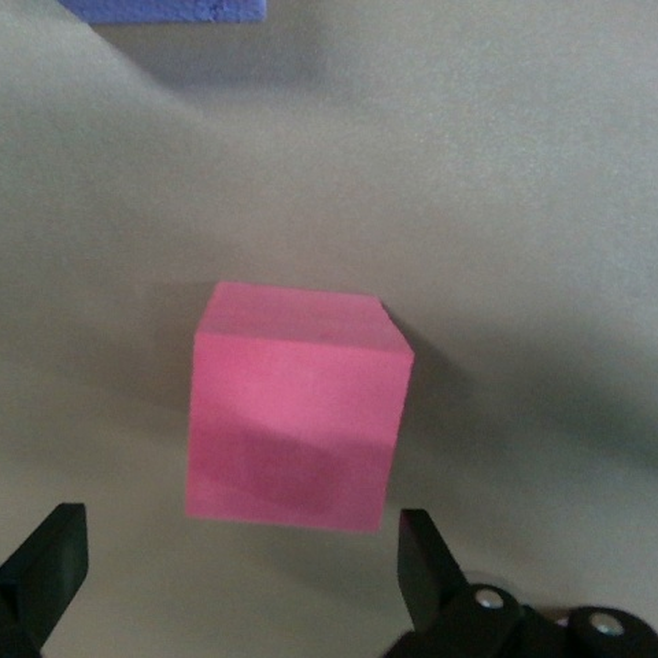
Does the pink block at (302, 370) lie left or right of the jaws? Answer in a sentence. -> Relative to the gripper, the pink block at (302, 370) is on the right.
